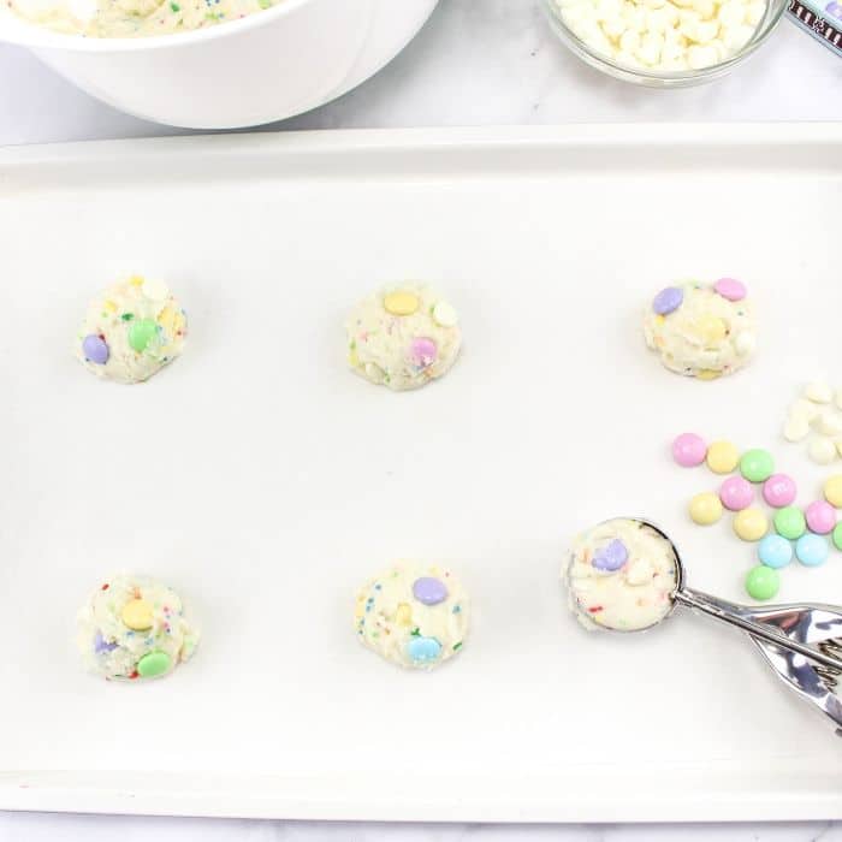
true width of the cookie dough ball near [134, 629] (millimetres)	43
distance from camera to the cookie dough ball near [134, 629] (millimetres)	600
